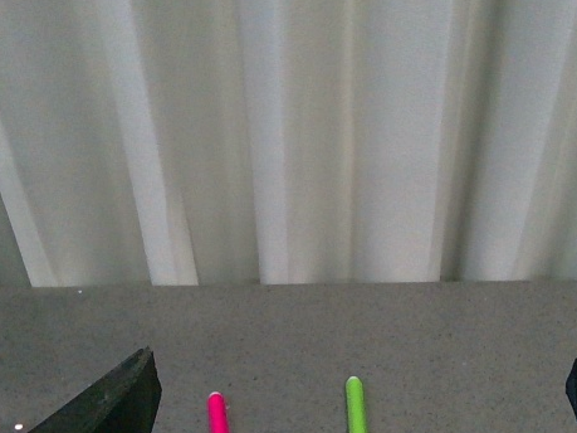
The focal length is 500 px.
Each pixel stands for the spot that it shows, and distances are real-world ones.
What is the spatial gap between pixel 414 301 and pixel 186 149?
1.089 feet

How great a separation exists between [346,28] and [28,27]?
1.075 ft

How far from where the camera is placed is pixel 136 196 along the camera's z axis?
616mm

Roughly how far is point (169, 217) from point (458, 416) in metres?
0.391

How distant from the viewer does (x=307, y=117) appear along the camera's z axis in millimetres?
568

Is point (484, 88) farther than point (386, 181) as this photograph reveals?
No

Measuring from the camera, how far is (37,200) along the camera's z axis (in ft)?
2.005

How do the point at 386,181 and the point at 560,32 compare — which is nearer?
the point at 560,32

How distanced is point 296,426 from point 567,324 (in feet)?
1.131

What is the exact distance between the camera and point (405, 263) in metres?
0.655

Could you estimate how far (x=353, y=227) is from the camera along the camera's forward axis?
2.202 feet

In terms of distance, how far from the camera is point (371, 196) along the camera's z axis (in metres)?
0.633

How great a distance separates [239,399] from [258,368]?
0.152 feet

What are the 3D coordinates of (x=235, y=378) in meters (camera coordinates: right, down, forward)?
(-0.053, 0.163, 0.498)

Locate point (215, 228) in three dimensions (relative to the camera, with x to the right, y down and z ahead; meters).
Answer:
(-0.097, 0.017, 0.676)

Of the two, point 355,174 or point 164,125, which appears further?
point 355,174

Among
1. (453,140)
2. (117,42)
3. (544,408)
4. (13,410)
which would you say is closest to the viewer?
(544,408)

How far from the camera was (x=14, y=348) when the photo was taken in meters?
0.557

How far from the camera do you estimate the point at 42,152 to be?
1.943 feet

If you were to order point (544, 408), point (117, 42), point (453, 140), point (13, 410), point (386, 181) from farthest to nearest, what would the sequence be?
point (386, 181) → point (453, 140) → point (117, 42) → point (13, 410) → point (544, 408)

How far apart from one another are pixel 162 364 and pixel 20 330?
190 mm

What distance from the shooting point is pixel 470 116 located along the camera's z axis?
0.579m

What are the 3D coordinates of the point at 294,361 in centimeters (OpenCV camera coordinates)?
(0.7, 15.2, 51.6)
